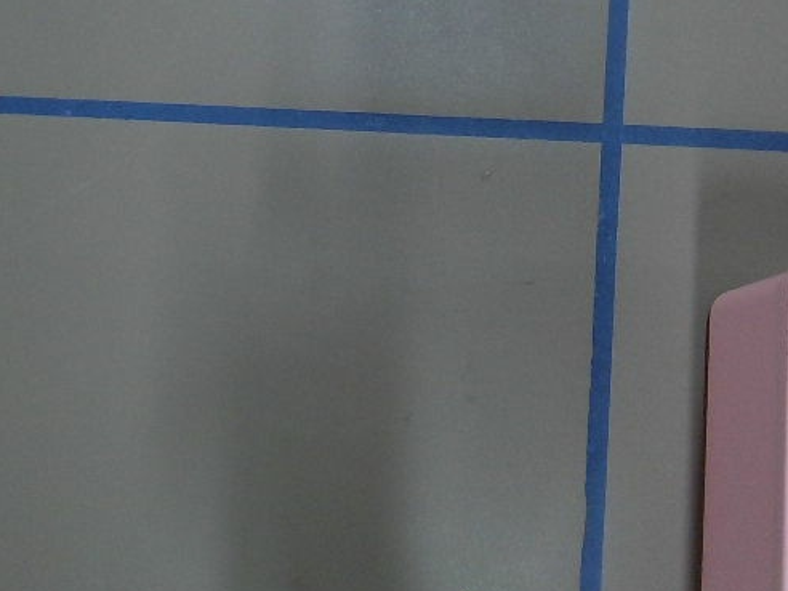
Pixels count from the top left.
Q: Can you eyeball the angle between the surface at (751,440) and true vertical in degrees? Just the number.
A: 4
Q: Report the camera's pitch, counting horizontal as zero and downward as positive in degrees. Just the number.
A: 87
